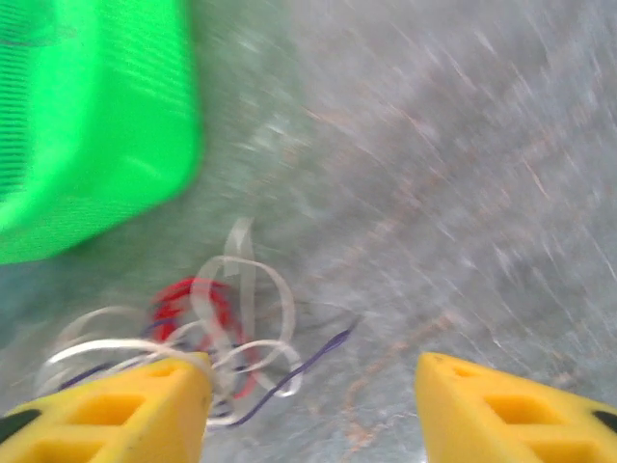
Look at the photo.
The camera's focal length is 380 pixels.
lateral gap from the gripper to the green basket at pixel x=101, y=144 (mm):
left by 94
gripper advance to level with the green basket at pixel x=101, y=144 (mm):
96
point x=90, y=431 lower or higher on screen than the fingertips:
lower
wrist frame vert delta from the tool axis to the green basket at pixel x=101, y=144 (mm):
up by 34
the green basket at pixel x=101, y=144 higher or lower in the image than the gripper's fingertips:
higher
